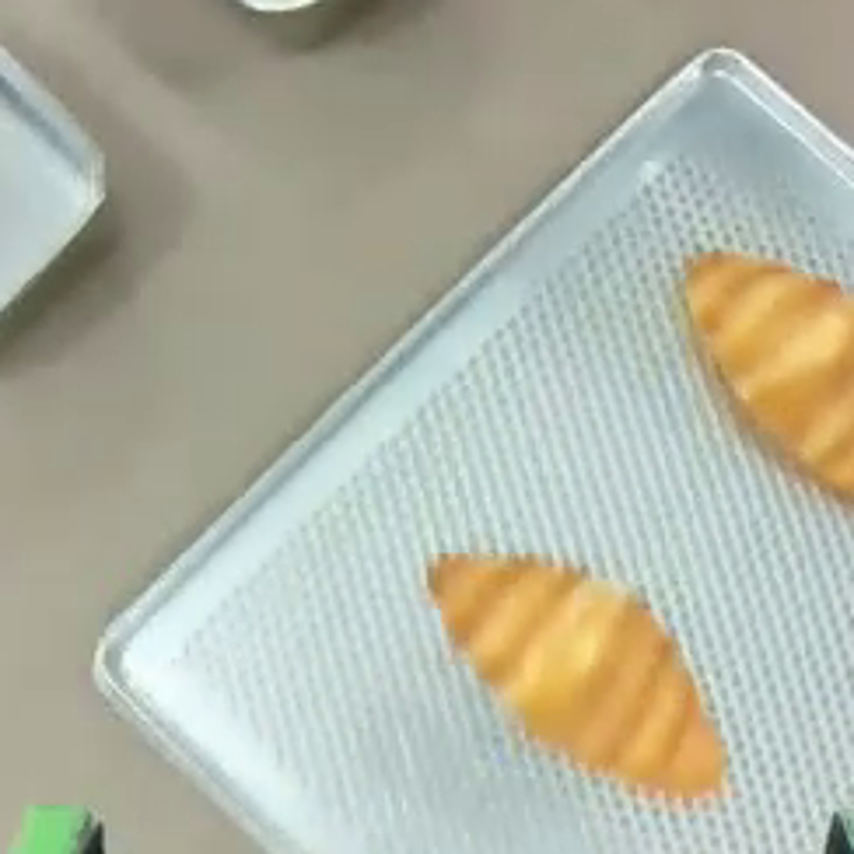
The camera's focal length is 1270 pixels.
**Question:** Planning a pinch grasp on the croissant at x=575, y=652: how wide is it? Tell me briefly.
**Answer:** About 0.067m.

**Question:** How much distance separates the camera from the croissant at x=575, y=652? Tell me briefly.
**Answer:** About 0.484m from the camera.

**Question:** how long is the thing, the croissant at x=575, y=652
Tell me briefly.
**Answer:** around 0.129m

